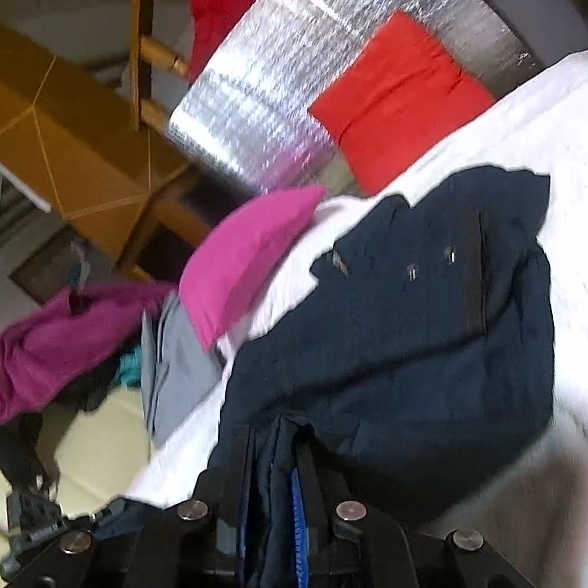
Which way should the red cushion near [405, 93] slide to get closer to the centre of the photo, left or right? left
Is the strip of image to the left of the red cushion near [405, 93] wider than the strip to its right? yes
